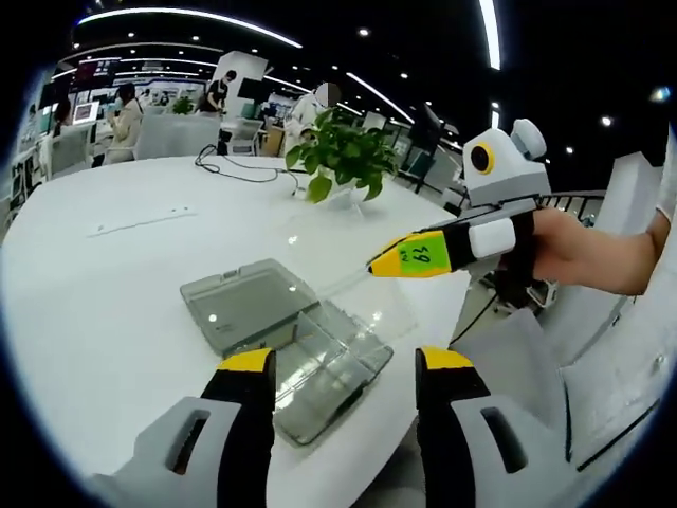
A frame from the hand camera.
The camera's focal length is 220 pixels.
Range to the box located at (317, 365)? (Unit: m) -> It's about 0.245 meters away.
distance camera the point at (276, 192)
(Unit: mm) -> 696 millimeters or so.
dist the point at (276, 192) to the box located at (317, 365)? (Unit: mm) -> 594 millimeters
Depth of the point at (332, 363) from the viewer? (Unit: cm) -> The point at (332, 363) sits about 25.4 centimeters away.
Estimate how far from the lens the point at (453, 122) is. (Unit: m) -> About 4.142 meters.
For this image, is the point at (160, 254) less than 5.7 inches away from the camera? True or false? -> false
